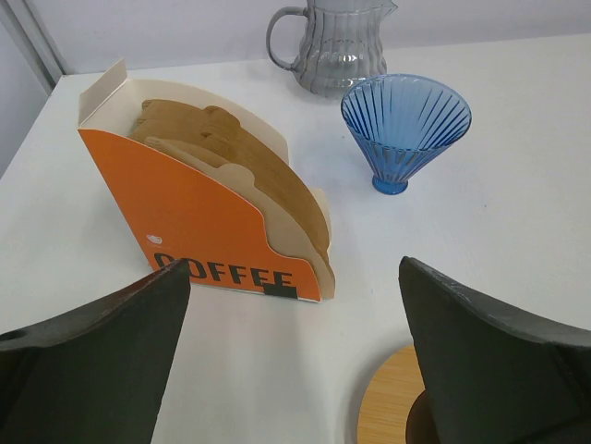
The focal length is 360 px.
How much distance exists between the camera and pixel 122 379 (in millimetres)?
92

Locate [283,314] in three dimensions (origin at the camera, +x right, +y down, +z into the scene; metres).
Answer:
(-0.010, 0.062, 0.251)

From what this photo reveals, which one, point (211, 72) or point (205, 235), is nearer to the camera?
point (205, 235)

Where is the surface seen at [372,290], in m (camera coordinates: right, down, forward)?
(0.053, 0.048, 0.260)

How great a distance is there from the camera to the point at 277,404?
0.214m

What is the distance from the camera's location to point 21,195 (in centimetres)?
33.2

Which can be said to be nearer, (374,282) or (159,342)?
(159,342)

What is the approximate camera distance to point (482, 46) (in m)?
0.495

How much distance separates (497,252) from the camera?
27.8cm

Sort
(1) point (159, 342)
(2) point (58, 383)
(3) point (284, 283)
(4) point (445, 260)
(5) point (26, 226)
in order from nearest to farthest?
(2) point (58, 383)
(1) point (159, 342)
(3) point (284, 283)
(4) point (445, 260)
(5) point (26, 226)

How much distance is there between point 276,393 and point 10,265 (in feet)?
0.772

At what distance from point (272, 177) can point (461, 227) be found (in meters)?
0.170

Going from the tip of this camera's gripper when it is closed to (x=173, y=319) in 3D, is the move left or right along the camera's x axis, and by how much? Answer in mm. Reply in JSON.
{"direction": "left", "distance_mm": 43}

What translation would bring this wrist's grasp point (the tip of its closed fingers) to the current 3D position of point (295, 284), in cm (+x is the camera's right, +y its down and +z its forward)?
(0.0, 2.2, 9.4)

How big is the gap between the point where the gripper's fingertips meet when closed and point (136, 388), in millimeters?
72

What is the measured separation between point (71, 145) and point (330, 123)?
275mm

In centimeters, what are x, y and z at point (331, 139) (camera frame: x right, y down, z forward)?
(3.4, -8.8, 37.2)

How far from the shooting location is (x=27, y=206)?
1.060ft

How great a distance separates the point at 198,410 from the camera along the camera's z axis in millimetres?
213

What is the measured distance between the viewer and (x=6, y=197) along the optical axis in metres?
0.331

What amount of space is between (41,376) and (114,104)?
174 millimetres

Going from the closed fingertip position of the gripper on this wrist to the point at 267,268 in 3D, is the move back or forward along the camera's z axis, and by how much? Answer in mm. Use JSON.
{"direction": "forward", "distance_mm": 86}

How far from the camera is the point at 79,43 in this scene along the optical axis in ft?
1.514

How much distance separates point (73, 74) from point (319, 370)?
51.3cm

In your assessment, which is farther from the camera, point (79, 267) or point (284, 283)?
point (79, 267)

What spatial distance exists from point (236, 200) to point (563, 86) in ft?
1.464

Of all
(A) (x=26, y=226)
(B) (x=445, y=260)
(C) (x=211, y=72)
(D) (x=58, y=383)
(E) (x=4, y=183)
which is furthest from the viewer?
(C) (x=211, y=72)
